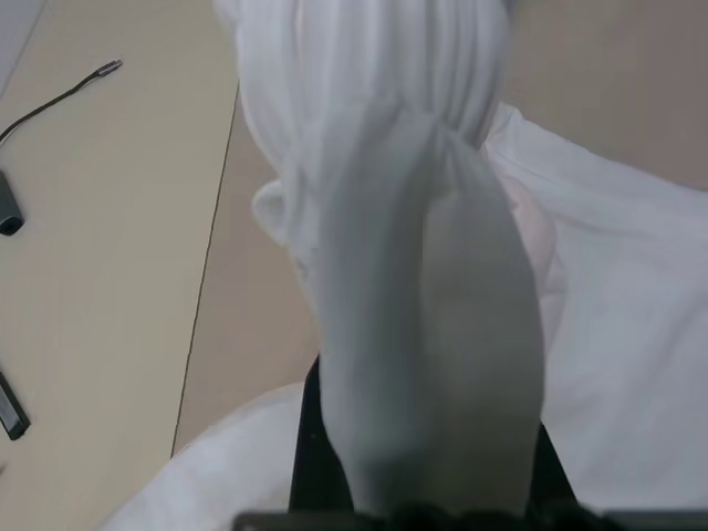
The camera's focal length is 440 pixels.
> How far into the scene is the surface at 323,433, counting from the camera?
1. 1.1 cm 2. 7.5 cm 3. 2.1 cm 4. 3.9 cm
2. 7.5 cm
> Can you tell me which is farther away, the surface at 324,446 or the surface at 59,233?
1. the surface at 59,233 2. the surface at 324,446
1. the surface at 59,233
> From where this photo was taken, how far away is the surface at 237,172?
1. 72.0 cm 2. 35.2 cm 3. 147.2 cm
2. 35.2 cm
